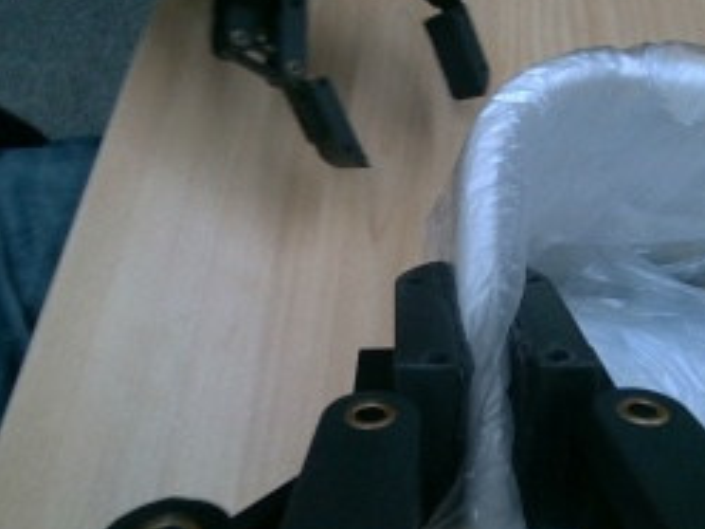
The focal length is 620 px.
Input: how far away is the surface at (527, 371) from the camera in this shot
Measure in cm. Roughly is fine.
Output: 8 centimetres
Input: Estimate how far from the lens the surface at (368, 442) is. Measure in cm. Roughly is fine.
Output: 7 centimetres
Input: What depth would a depth sensor at the camera report for the surface at (135, 317) in cm? Roughly is fine.
Output: 25 centimetres
Input: Is the surface at (513, 197) less than 27 centimetres out from the lens? Write 1 for yes and 0 for no.
Output: 1
